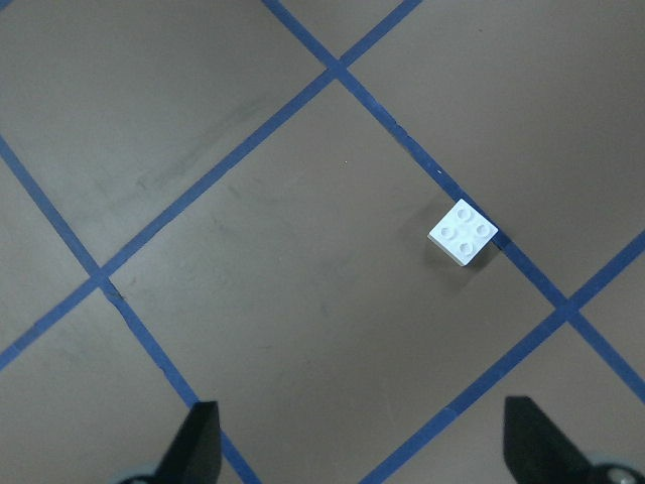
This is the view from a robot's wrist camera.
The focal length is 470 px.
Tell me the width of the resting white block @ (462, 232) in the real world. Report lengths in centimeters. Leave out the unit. 3.0
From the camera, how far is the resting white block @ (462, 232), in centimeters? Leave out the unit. 30.7
